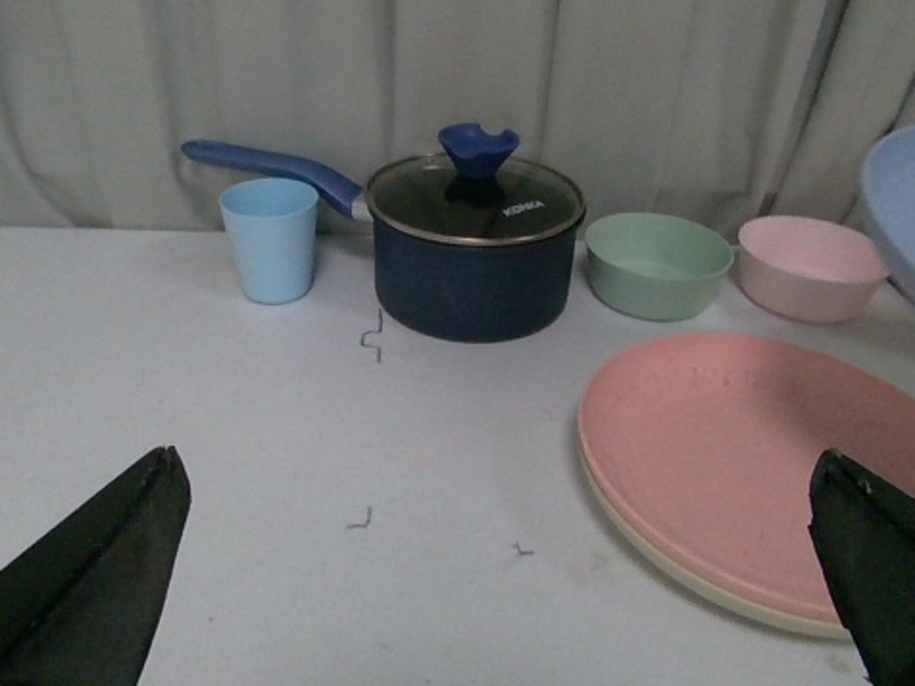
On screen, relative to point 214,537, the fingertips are higher.
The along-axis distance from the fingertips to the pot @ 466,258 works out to 40.0 cm.
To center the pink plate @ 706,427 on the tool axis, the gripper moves 17.9 cm to the right and 24.9 cm down.
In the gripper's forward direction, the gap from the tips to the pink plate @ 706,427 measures 30.2 cm.
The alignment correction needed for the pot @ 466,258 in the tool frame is 2.9 cm to the right and 17.8 cm down.
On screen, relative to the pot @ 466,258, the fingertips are lower.
